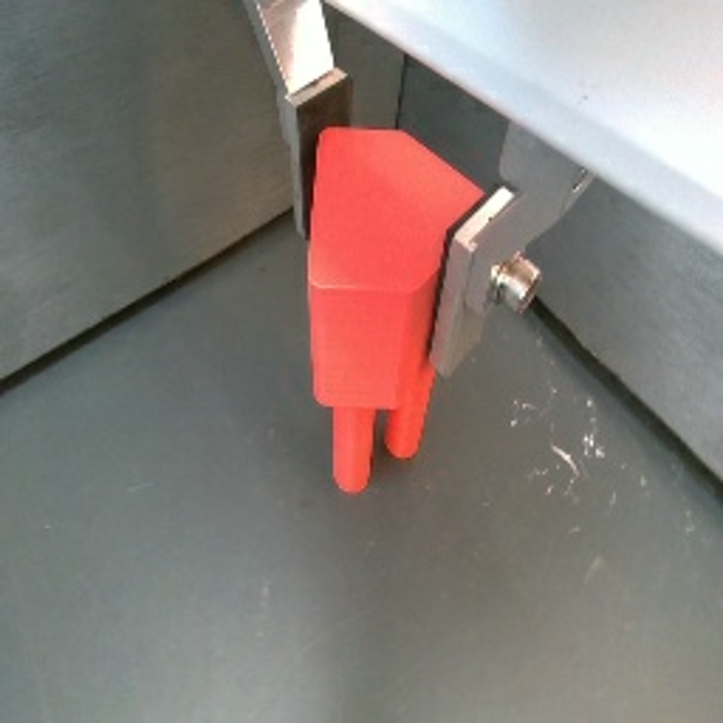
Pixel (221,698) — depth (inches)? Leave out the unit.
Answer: 6.1
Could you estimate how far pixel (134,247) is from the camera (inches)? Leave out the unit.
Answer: 8.8
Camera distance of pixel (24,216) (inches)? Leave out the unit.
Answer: 7.9
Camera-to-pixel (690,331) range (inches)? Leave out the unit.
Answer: 7.7
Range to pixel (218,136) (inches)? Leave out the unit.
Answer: 9.4
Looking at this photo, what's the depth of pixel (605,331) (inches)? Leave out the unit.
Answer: 8.4
